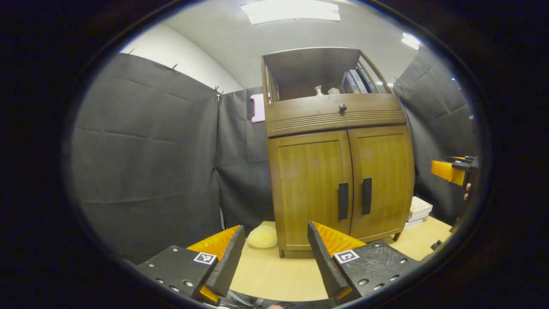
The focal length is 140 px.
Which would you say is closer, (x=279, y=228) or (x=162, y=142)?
(x=279, y=228)

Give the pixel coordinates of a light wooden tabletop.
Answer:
[274,274]

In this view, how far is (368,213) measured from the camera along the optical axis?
0.273m

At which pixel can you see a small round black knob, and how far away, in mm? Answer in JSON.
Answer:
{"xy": [342, 107], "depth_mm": 340}

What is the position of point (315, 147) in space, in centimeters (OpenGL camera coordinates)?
(11.4, 2.7, -36.2)

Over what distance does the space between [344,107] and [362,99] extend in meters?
0.091

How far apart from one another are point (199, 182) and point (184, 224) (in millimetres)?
411

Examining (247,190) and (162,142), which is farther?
(247,190)

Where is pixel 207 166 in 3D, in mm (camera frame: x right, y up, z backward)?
(-564, -94, -1069)

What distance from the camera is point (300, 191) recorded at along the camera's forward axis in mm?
361

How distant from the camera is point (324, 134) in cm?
35.7

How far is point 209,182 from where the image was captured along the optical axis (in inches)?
41.26

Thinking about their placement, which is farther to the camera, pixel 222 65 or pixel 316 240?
pixel 222 65

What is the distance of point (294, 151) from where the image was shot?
376 millimetres

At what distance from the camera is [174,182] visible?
30.71 inches

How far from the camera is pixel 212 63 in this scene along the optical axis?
6.553 feet

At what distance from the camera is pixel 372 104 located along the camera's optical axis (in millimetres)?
321

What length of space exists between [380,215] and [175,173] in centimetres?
115.6

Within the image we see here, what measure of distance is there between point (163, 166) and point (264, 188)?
790mm
